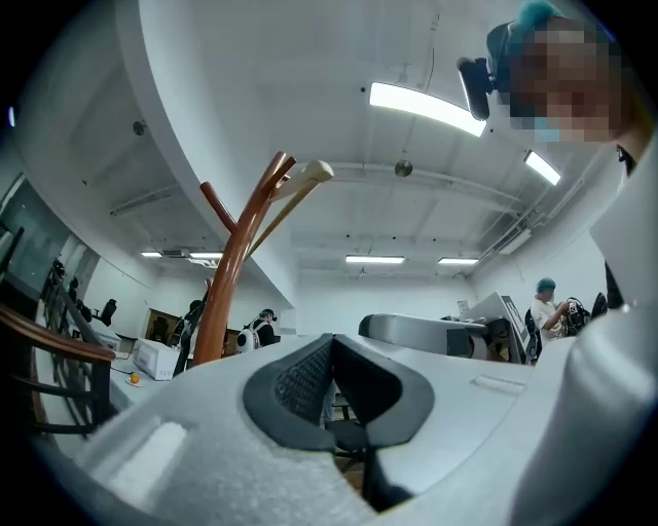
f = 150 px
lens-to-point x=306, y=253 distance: 3.54 m
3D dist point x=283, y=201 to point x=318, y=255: 1.51 m
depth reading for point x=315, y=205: 2.64 m
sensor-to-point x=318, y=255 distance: 3.60 m
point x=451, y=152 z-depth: 1.63 m
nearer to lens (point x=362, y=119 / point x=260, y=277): point x=362, y=119
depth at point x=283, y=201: 2.49 m
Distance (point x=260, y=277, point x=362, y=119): 2.54 m
